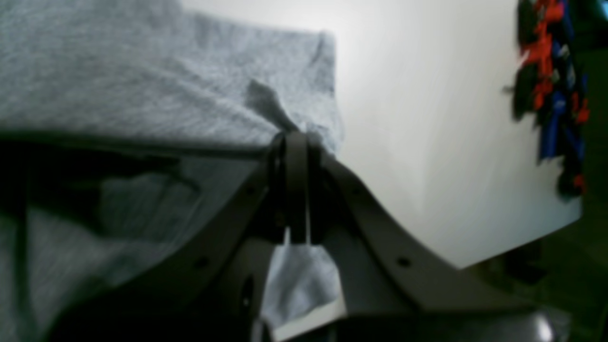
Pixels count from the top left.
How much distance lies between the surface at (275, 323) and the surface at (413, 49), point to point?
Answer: 30.5 cm
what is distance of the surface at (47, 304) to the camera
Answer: 12.2 cm
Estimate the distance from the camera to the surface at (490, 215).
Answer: 38.5 cm
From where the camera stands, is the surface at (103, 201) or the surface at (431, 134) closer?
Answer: the surface at (103, 201)
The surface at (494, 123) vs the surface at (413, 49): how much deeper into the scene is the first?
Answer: 10.0 cm
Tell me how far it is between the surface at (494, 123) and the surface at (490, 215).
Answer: 13.8 cm
